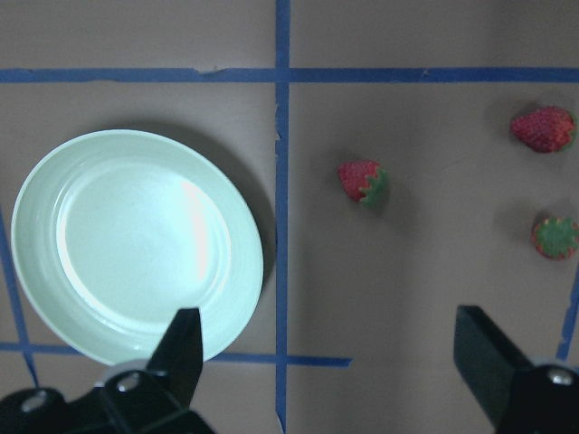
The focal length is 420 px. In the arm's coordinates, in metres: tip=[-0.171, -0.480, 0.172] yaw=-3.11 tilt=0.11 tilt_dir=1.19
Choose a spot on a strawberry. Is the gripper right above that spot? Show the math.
Strawberry: at (547, 128)
Where the gripper would land: (326, 198)
Gap right in the image ≈ 0.144 m
Gap up in the image ≈ 0.053 m
Image right, in the arm's axes = (cos(yaw), sin(yaw)) = (cos(-3.11), sin(-3.11)) = (-1.000, -0.032)
Image up, in the arm's axes = (-sin(yaw), cos(yaw)) = (0.032, -1.000)
Move = gap right · image right + gap up · image up = 0.144 · (-1.000, -0.032) + 0.053 · (0.032, -1.000) = (-0.142, -0.058) m
Target = tip + move = (-0.171, -0.480) + (-0.142, -0.058) = (-0.313, -0.538) m
Distance to move = √((-0.142)² + (-0.058)²) = 0.153 m
Lined up (within 0.02 m)? 0.153 ≥ 0.02, so no
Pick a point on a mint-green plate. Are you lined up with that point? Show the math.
Mint-green plate: at (133, 231)
Where the gripper would land: (326, 198)
Gap right in the image ≈ -0.152 m
Gap up in the image ≈ -0.025 m
Image right, in the arm's axes = (cos(yaw), sin(yaw)) = (cos(-3.11), sin(-3.11)) = (-1.000, -0.032)
Image up, in the arm's axes = (-sin(yaw), cos(yaw)) = (0.032, -1.000)
Move = gap right · image right + gap up · image up = -0.152 · (-1.000, -0.032) + (-0.025) · (0.032, -1.000) = (0.151, 0.030) m
Target = tip + move = (-0.171, -0.480) + (0.151, 0.030) = (-0.020, -0.450) m
Distance to move = √(0.151² + 0.030²) = 0.154 m
Lined up (within 0.02 m)? 0.154 ≥ 0.02, so no
